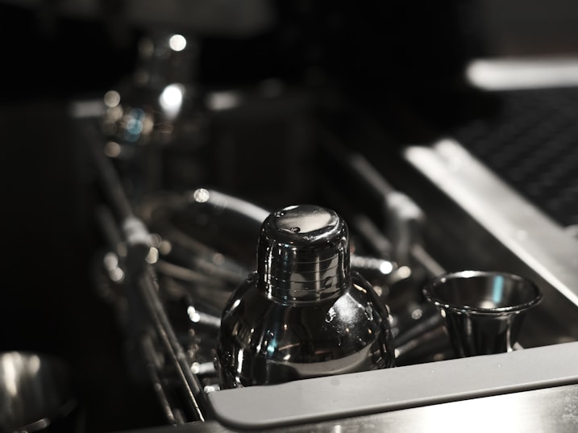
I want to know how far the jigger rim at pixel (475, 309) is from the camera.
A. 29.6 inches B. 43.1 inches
A
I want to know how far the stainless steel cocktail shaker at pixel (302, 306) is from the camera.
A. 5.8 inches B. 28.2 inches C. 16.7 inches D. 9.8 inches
B
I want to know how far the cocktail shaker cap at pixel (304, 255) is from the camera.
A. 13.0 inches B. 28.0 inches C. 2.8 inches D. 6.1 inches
B
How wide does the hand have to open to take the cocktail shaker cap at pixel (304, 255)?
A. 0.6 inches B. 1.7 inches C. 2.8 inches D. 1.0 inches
B
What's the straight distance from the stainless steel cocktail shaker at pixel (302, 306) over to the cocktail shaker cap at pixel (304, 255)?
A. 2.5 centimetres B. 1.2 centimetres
A
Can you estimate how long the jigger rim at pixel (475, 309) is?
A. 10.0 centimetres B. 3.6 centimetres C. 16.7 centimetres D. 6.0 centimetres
D
